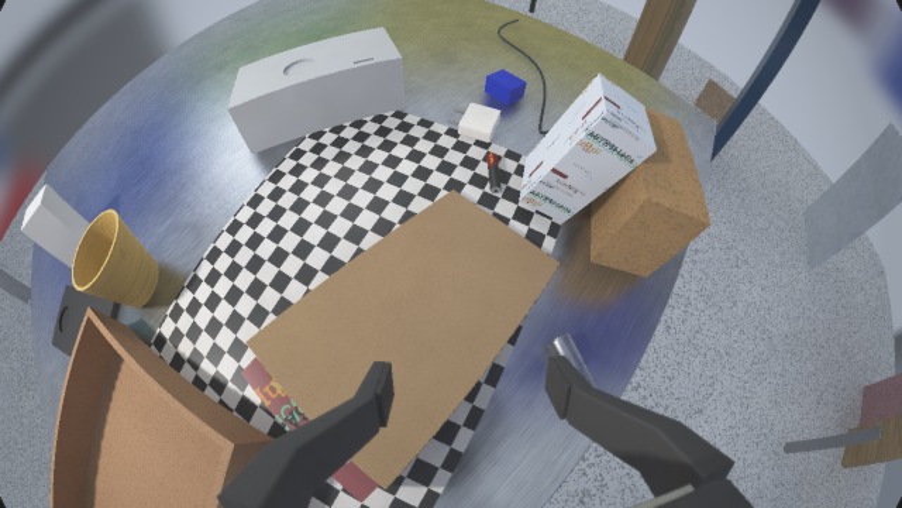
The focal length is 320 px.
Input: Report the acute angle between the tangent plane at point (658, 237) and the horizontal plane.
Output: Around 90°
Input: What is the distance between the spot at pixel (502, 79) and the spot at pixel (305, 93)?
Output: Around 22.7 cm
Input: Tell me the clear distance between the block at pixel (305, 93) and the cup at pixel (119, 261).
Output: Around 15.2 cm
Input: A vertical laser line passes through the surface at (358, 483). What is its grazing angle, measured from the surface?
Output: Around 90°
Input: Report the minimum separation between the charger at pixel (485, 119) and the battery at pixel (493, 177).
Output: Around 2.3 cm
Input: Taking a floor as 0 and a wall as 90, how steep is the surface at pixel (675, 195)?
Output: Around 0°
